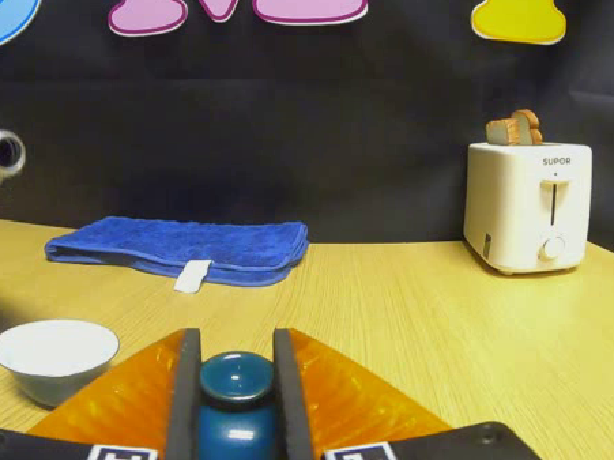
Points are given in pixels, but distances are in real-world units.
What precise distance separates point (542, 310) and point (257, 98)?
443mm

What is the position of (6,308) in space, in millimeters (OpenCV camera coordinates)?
(-285, 104, 349)

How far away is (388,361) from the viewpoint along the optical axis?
307mm

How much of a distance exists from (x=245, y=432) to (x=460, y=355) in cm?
23.9

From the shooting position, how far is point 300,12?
1.570 feet

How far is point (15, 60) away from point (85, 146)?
0.199 metres

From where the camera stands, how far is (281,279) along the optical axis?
0.499 m

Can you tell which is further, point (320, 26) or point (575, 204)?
point (320, 26)

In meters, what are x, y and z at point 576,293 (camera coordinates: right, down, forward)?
(0.272, 0.086, 0.377)

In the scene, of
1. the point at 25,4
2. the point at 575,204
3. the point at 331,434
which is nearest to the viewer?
the point at 331,434

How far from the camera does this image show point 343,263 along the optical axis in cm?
55.5

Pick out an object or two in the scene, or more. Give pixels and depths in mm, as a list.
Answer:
- teacup lid (234, 419): 110 mm

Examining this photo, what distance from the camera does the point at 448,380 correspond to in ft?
0.892

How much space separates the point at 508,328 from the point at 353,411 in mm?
284

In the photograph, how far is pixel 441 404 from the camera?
0.244 meters

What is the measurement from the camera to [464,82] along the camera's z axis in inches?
20.29

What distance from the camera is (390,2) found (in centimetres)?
46.6

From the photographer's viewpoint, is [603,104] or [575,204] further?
[603,104]
